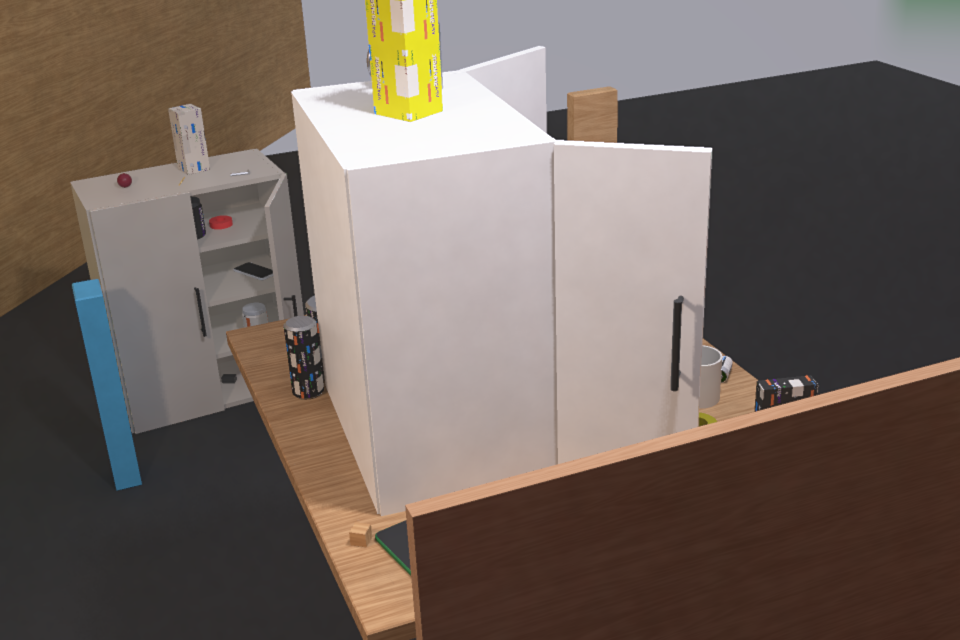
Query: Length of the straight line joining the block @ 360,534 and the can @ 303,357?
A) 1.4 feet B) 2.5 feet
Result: A
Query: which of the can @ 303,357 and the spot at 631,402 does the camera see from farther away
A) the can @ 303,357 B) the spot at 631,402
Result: A
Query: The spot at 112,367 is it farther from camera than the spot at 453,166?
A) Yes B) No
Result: A
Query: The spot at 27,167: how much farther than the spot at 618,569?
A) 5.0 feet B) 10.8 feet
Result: B
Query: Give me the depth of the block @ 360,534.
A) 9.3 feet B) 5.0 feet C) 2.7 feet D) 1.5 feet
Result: B
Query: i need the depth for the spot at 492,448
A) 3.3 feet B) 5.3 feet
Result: B
